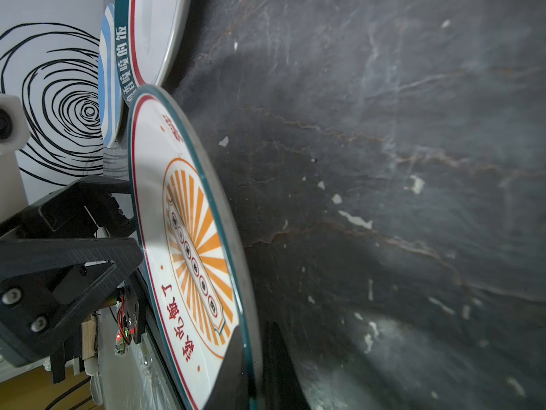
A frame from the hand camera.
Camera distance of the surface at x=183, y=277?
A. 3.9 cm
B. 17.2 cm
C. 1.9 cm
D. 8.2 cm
B
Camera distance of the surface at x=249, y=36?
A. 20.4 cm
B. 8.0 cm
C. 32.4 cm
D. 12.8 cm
D
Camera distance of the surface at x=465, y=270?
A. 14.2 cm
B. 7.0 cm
B
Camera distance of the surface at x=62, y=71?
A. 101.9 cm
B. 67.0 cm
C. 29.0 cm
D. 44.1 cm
D
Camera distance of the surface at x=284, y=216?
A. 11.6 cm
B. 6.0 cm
A
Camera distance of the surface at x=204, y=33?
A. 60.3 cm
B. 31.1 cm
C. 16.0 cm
C
